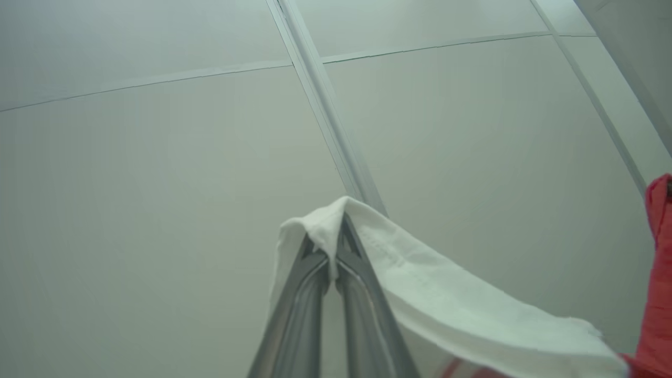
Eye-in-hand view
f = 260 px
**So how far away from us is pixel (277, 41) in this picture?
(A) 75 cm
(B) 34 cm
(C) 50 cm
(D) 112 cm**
(C)

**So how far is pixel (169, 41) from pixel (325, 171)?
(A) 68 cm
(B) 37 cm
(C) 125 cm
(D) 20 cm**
(B)

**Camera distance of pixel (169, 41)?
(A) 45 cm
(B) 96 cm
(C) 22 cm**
(A)

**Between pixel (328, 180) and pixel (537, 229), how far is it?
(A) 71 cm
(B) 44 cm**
(B)

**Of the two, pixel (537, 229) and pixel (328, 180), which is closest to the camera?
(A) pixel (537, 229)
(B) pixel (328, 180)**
(B)

